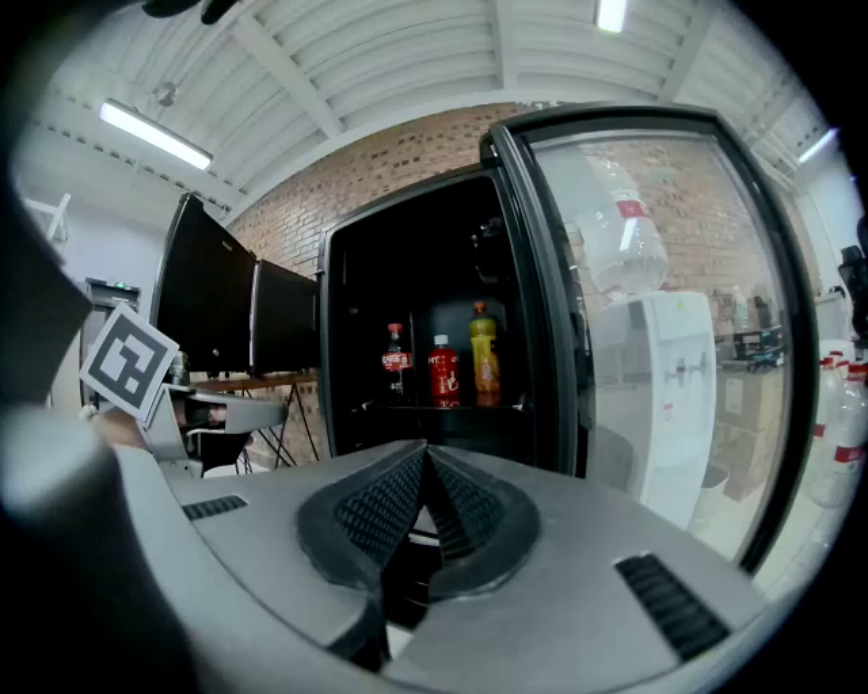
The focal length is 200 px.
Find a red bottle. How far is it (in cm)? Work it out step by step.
Location: (442, 372)
Opposite edges: (441, 335), (445, 406)
Span in pixels = √((445 - 441)² + (406 - 335)²) = 71 px
Actual span ≈ 16.4 cm
Depth = focal length × actual span / span in pixels = 200 × 16.4 / 71 = 46.2 cm
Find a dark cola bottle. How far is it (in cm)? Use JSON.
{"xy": [395, 363], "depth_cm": 44.5}
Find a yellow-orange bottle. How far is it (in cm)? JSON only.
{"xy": [484, 355], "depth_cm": 46.1}
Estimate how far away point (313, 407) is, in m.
1.149
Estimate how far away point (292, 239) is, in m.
1.324
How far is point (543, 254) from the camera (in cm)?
16.9
